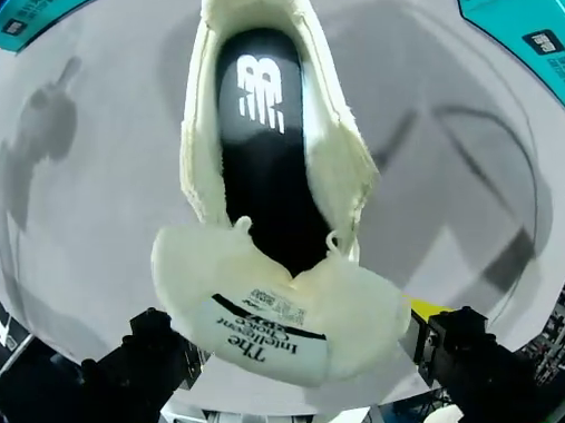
| more remote of point column 130, row 308 and point column 407, row 119 | point column 130, row 308 |
| more remote of point column 479, row 239 and point column 283, row 182 | point column 479, row 239 |
| range to point column 298, row 127 | 15 centimetres |
| point column 275, row 106 distance from viewpoint | 15 centimetres |
